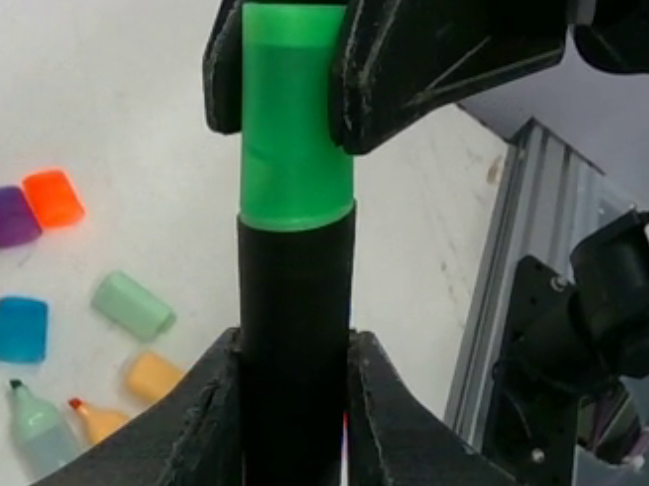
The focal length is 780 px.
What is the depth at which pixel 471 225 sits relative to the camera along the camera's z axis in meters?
0.648

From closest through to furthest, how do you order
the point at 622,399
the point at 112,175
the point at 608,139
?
the point at 112,175 → the point at 622,399 → the point at 608,139

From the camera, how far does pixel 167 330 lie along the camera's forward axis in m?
0.449

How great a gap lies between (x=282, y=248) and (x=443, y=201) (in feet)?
1.787

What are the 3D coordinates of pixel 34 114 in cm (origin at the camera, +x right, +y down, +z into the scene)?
(-18.0, -8.0, 48.2)

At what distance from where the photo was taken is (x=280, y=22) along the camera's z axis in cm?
10.6

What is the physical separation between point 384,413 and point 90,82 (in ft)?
1.532

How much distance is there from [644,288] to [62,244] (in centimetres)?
34.4

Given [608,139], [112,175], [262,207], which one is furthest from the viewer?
[608,139]

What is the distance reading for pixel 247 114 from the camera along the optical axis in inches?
4.37

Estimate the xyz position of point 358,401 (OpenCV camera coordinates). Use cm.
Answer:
(0.5, 2.2, 10.8)

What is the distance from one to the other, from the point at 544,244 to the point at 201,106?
0.321 m

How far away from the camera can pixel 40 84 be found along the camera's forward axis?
19.59 inches

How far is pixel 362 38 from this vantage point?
10.8cm

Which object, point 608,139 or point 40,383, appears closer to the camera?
point 40,383

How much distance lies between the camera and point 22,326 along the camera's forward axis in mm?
397

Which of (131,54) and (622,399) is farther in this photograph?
(622,399)

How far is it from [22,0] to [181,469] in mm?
520

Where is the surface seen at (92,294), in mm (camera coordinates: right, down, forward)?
(-129, 28, 437)

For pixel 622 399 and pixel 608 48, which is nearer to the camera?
pixel 608 48

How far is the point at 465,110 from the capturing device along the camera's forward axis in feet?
2.615

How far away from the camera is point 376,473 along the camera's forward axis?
8.4 centimetres
